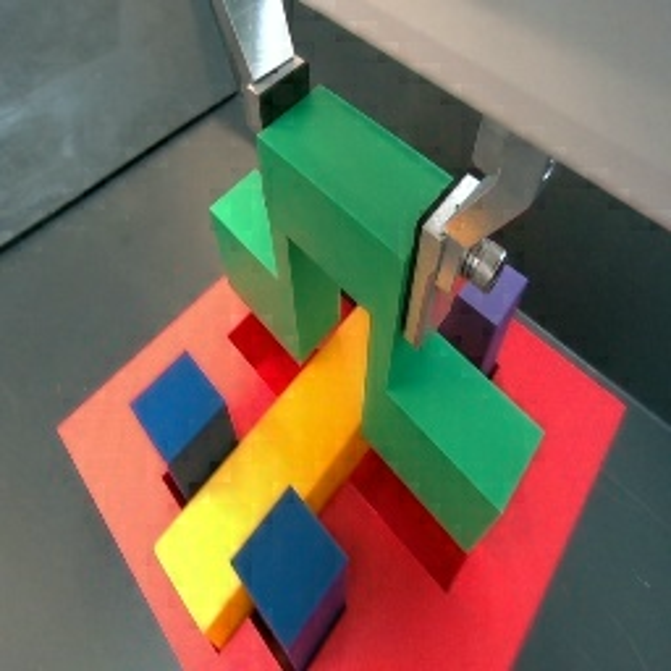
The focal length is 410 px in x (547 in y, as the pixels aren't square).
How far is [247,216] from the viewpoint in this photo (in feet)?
0.661

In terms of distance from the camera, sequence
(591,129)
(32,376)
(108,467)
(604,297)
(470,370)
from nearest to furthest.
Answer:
(591,129), (470,370), (108,467), (604,297), (32,376)

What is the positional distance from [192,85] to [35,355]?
274mm

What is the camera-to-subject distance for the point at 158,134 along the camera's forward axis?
1.438 ft

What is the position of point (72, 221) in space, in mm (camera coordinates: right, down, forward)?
(-246, -82, 389)

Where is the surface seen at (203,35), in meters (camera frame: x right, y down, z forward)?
(-0.142, -0.257, 0.462)

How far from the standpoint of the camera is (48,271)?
1.181 feet

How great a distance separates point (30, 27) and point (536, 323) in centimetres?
49.6

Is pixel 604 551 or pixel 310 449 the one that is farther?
pixel 604 551

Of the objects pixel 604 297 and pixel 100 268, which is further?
pixel 100 268

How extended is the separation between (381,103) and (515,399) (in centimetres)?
23.2

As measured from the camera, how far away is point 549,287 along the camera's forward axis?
12.01 inches

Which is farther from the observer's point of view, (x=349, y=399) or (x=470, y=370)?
(x=349, y=399)

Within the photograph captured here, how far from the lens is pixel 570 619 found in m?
0.230

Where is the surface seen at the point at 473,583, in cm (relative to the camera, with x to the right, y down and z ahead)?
(6.8, 8.7, 18.9)

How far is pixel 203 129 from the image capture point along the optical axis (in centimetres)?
45.2

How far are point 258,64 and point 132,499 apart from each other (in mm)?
171

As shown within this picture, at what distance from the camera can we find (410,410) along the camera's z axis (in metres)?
0.157

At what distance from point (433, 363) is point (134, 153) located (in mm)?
390

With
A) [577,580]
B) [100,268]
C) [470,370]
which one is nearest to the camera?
[470,370]

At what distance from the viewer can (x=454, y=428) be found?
0.153 meters

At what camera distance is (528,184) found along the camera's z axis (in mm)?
91

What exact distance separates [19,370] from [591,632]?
0.408 meters
